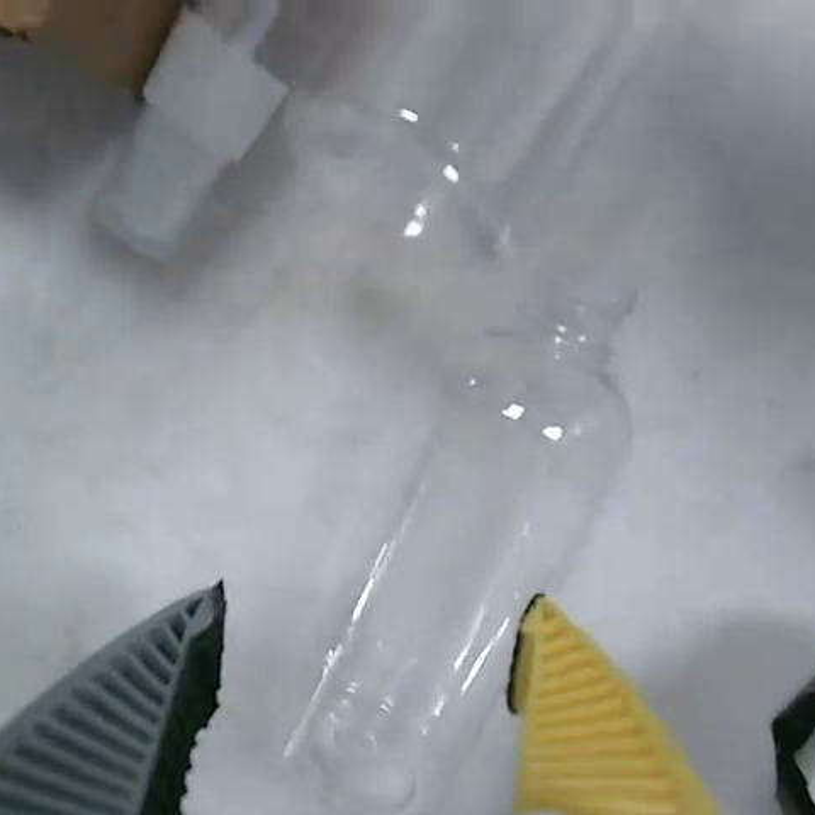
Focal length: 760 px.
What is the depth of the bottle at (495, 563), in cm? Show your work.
Physical size ≈ 3.9 cm
Edge pixels: (401, 516), (547, 589)
Size in the image = √((547 − 401)² + (589 − 516)²) = 163 px
Depth = focal length × physical size ÷ size in the image = 760 × 3.9 ÷ 163 = 18.2 cm
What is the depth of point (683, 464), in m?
0.165
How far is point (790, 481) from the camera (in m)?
0.164
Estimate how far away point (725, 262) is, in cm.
14.9
